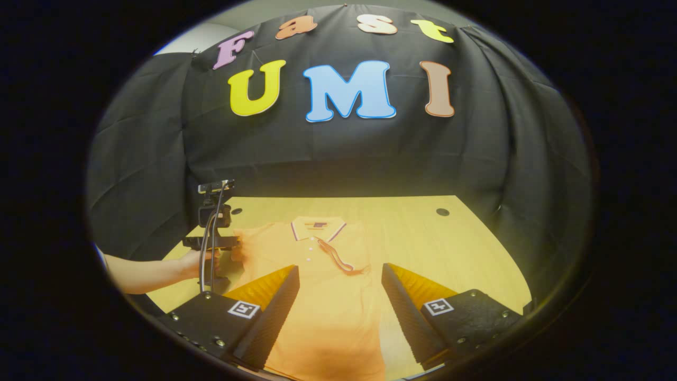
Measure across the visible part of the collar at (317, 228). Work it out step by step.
Real span ≈ 15.5 cm
Edges: (291, 228), (341, 229)
Span in pixels = sqrt((341 - 291)^2 + (229 - 228)^2) = 50 px
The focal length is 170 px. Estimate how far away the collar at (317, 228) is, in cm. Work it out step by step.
Distance = focal length * real span / span in pixels = 170 * 15.5 / 50 = 52.7 cm
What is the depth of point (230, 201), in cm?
69.3
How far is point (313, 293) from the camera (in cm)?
29.6
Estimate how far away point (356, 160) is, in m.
0.676
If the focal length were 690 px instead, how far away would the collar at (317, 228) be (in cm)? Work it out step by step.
Distance = focal length * real span / span in pixels = 690 * 15.5 / 50 = 213.9 cm
